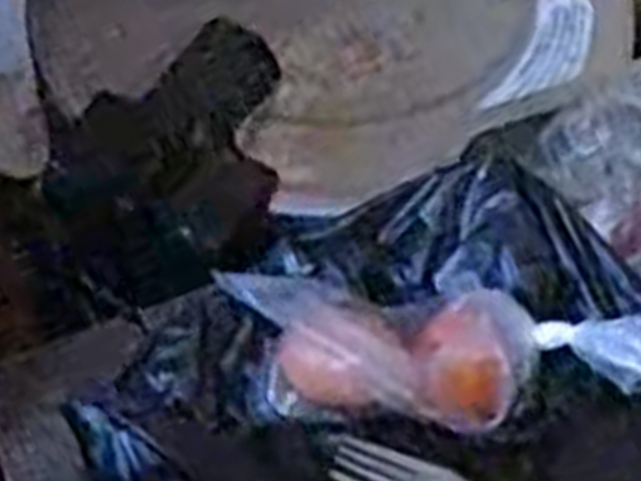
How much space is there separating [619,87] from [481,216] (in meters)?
0.090

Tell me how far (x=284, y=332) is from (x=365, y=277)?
0.056 metres

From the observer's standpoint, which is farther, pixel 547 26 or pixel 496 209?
pixel 547 26

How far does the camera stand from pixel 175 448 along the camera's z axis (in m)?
0.645

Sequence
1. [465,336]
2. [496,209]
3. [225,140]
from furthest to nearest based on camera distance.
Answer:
[225,140], [496,209], [465,336]

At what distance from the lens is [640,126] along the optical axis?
68.9 centimetres

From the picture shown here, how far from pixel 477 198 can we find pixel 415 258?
40mm

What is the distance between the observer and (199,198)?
2.801 ft

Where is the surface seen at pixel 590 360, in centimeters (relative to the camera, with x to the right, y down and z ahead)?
(11.3, 5.0, 62.4)

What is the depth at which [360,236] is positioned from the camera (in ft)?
2.282

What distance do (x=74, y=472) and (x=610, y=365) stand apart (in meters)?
0.237

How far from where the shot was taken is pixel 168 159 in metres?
0.850

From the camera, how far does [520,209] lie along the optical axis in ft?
2.240

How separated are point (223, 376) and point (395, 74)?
29.1cm

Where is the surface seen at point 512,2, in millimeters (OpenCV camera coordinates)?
(117, -144, 895)

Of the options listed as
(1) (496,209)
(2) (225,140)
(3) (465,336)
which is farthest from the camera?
(2) (225,140)

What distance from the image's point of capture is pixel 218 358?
0.652 metres

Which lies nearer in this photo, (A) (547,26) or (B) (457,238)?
(B) (457,238)

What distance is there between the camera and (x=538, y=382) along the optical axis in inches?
25.08

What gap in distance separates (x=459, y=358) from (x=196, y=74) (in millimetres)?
302

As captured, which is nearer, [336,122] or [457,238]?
[457,238]

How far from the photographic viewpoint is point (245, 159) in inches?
33.27

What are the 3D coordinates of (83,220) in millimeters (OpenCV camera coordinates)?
(-138, -12, 863)
